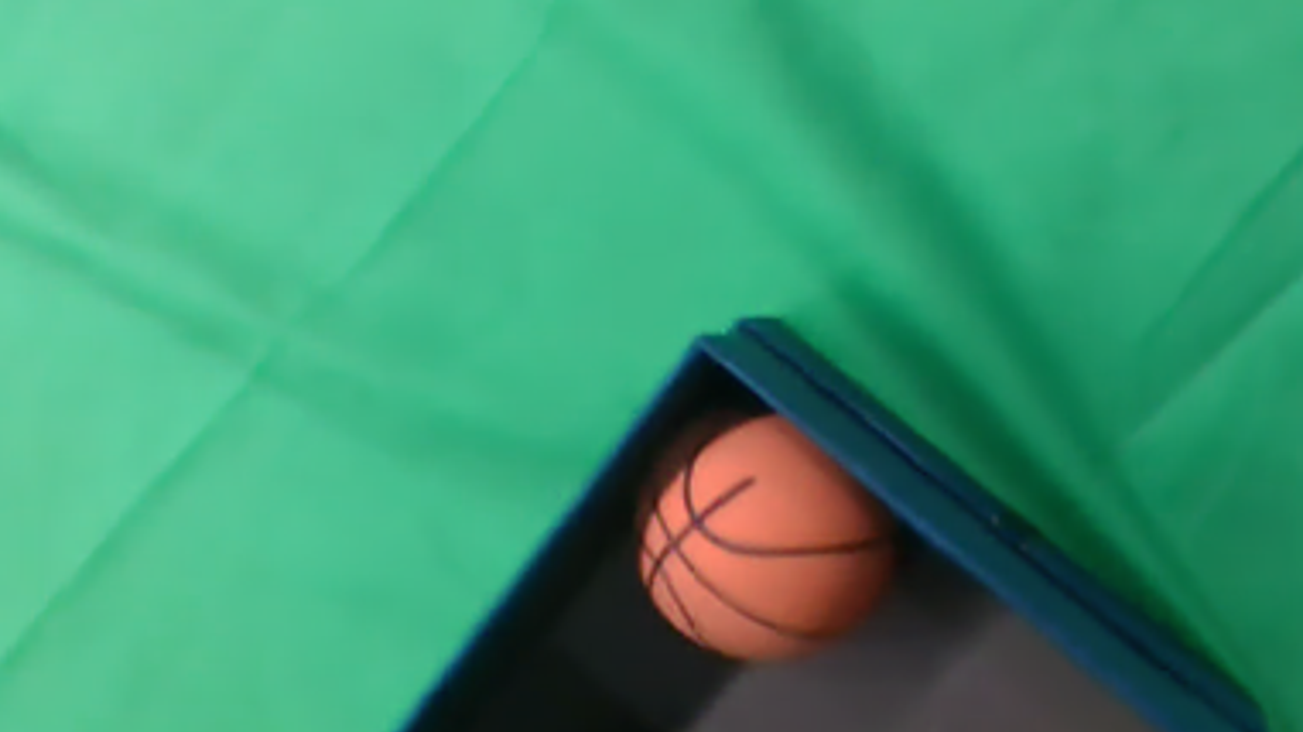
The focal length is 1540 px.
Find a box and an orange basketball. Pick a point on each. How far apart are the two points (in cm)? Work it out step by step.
Box: at (1007, 720), depth ≈ 38.4 cm
Orange basketball: at (764, 538), depth ≈ 33.2 cm
Difference across the image ≈ 7.7 cm
Depth difference = 38.4 − 33.2 = 5.2 cm
Distance = √(difference across the image² + depth difference²) = √(7.7² + 5.2²) = 9.3 cm
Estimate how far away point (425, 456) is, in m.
0.412
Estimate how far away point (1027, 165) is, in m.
0.374
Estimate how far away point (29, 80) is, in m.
0.423
